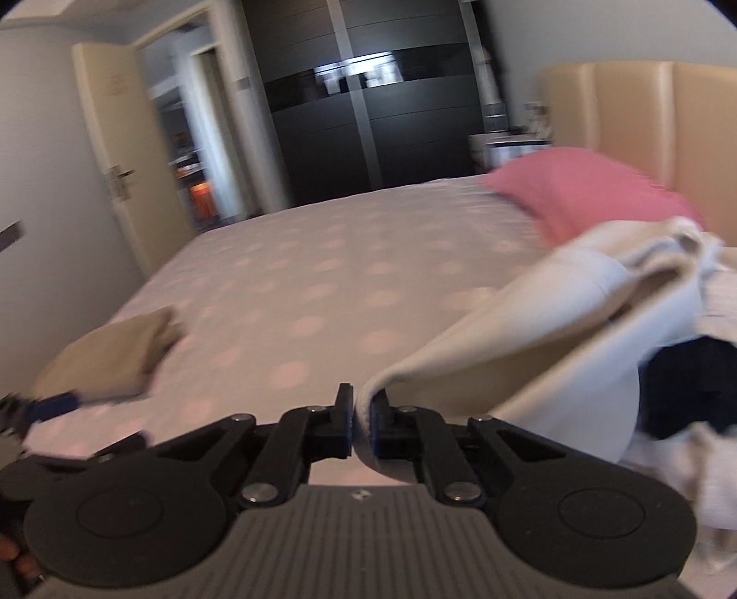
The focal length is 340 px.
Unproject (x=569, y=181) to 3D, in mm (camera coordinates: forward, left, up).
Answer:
(772, -559, 351)

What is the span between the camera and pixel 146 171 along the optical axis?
195.5cm

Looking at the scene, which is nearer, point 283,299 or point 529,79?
point 283,299

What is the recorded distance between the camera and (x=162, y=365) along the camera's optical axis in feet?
2.30

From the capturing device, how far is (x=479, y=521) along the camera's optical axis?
0.154 feet

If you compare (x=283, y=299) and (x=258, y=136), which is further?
(x=258, y=136)

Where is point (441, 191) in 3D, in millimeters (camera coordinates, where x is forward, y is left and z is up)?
(1334, -312, 487)

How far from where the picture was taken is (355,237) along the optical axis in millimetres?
1087

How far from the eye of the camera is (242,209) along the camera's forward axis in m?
3.51

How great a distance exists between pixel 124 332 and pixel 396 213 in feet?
3.19

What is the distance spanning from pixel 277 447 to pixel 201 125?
379.6cm

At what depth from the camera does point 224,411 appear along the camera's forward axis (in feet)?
1.79

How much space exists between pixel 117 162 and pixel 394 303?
2122 millimetres

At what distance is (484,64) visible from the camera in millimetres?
1817

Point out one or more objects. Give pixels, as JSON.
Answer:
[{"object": "dark garment", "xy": [691, 391]}]

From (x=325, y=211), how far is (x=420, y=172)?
118.8 centimetres

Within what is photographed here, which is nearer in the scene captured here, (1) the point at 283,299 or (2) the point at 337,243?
(1) the point at 283,299

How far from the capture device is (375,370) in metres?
0.57
